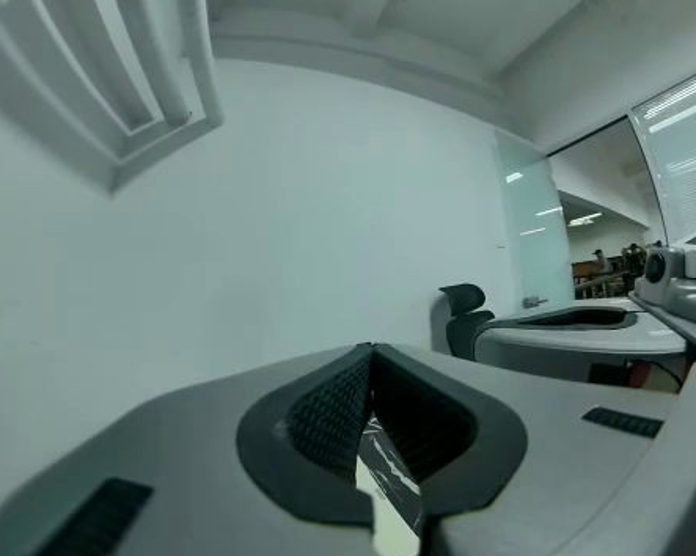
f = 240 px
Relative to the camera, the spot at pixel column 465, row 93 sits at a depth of 177 cm.
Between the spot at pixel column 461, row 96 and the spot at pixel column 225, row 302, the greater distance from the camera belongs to the spot at pixel column 461, row 96.
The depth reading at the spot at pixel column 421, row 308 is 131 cm.
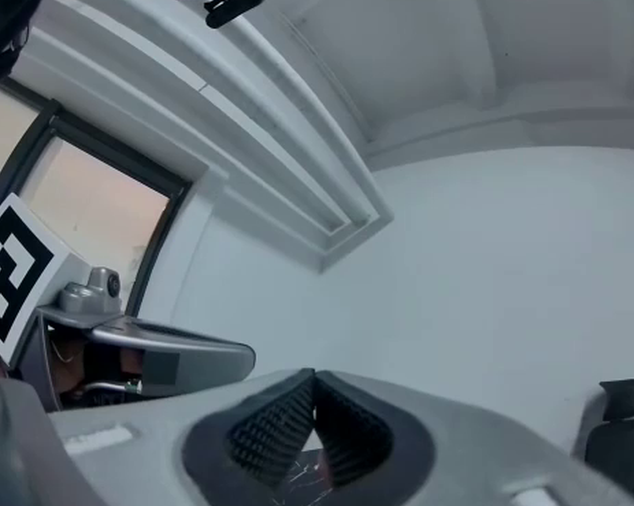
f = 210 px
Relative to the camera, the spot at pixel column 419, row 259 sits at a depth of 124 cm.
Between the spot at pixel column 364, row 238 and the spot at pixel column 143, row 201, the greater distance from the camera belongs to the spot at pixel column 364, row 238.
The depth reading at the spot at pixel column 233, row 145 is 113 cm.
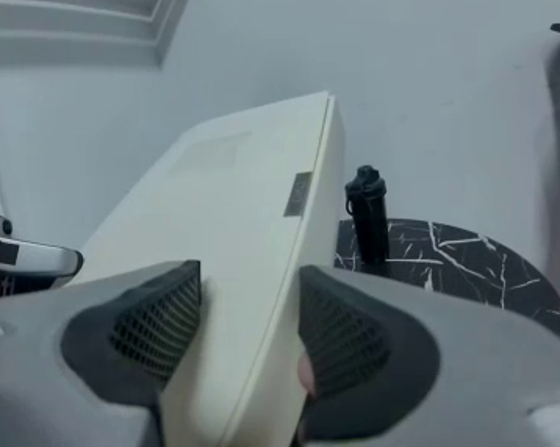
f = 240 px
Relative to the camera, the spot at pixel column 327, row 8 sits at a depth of 65 cm.
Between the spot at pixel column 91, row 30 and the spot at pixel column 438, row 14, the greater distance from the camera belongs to the spot at pixel column 91, row 30.
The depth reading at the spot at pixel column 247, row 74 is 91 cm.
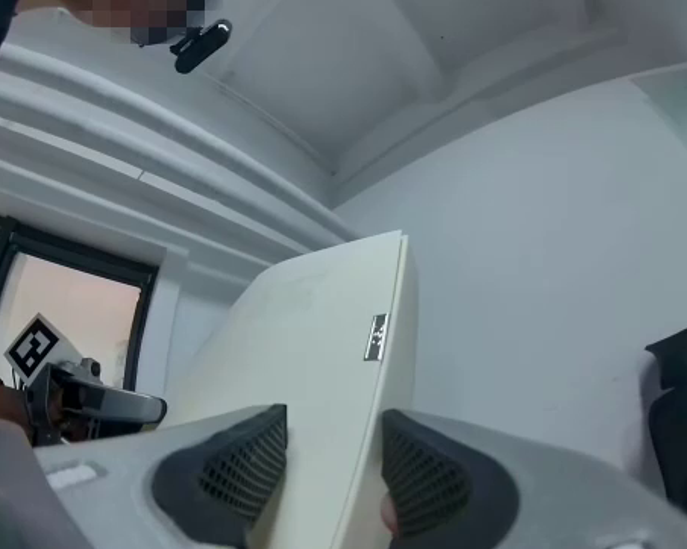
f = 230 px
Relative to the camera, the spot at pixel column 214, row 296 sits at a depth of 120 cm.
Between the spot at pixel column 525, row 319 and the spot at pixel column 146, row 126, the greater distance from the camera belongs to the spot at pixel column 525, row 319.
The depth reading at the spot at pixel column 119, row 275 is 95 cm.
